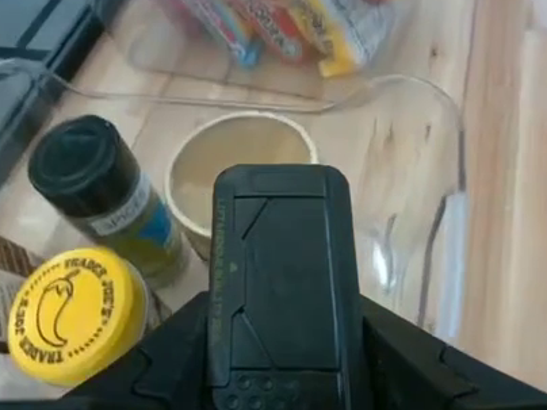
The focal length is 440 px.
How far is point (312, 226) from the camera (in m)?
0.093
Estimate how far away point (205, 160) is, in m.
0.173
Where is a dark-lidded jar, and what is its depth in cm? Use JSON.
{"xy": [108, 196], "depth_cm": 19.7}
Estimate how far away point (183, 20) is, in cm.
35.5
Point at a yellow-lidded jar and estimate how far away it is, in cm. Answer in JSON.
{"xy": [76, 317], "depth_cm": 14.8}
